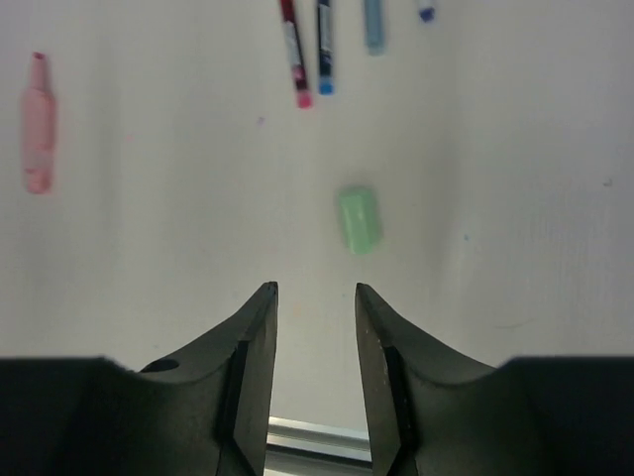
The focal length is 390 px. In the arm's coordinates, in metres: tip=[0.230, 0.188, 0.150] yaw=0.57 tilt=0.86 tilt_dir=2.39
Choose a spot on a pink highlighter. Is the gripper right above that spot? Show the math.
Pink highlighter: pixel (38, 103)
Going straight down, the gripper lands at: (370, 261)
Offset right in the picture ~ -0.277 m
Offset up in the picture ~ 0.133 m
Picture right, in the arm's axes = (cos(yaw), sin(yaw)) = (cos(0.57), sin(0.57)) = (0.842, 0.540)
Picture up, in the arm's axes = (-sin(yaw), cos(yaw)) = (-0.540, 0.842)
Move = offset right * picture right + offset up * picture up = -0.277 * (0.842, 0.540) + 0.133 * (-0.540, 0.842) = (-0.305, -0.038) m
New position = tip + move = (0.230, 0.188) + (-0.305, -0.038) = (-0.075, 0.150) m
Distance to move = sqrt((-0.305)**2 + (-0.038)**2) = 0.307 m
Lined up (within 0.02 m)? 0.307 >= 0.02, so no
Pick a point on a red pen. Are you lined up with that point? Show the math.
Red pen: pixel (291, 32)
Going straight down, the gripper lands at: (370, 261)
Offset right in the picture ~ -0.052 m
Offset up in the picture ~ 0.162 m
Picture right, in the arm's axes = (cos(yaw), sin(yaw)) = (cos(0.57), sin(0.57)) = (0.842, 0.540)
Picture up, in the arm's axes = (-sin(yaw), cos(yaw)) = (-0.540, 0.842)
Move = offset right * picture right + offset up * picture up = -0.052 * (0.842, 0.540) + 0.162 * (-0.540, 0.842) = (-0.131, 0.108) m
New position = tip + move = (0.230, 0.188) + (-0.131, 0.108) = (0.099, 0.296) m
Distance to move = sqrt((-0.131)**2 + 0.108**2) = 0.170 m
Lined up (within 0.02 m)? 0.170 >= 0.02, so no
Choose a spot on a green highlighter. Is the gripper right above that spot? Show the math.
Green highlighter: pixel (358, 202)
Going straight down, the gripper lands at: (370, 261)
Offset right in the picture ~ -0.006 m
Offset up in the picture ~ 0.041 m
Picture right, in the arm's axes = (cos(yaw), sin(yaw)) = (cos(0.57), sin(0.57)) = (0.842, 0.540)
Picture up, in the arm's axes = (-sin(yaw), cos(yaw)) = (-0.540, 0.842)
Move = offset right * picture right + offset up * picture up = -0.006 * (0.842, 0.540) + 0.041 * (-0.540, 0.842) = (-0.027, 0.031) m
New position = tip + move = (0.230, 0.188) + (-0.027, 0.031) = (0.203, 0.219) m
Distance to move = sqrt((-0.027)**2 + 0.031**2) = 0.041 m
Lined up (within 0.02 m)? 0.041 >= 0.02, so no
